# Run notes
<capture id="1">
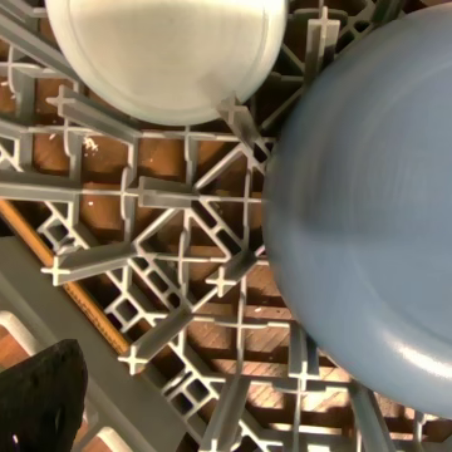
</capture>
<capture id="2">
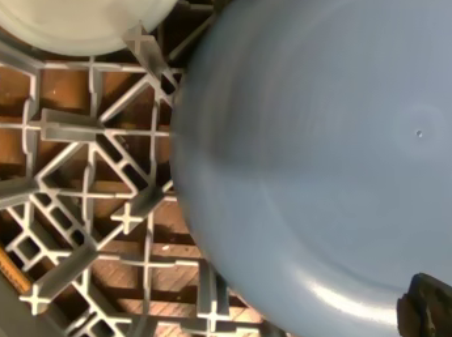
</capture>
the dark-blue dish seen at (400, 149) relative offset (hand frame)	Right: 0.08 metres / up: 0.01 metres / forward: 0.07 metres.
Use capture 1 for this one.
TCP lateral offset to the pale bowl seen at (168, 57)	Left: 0.05 metres.
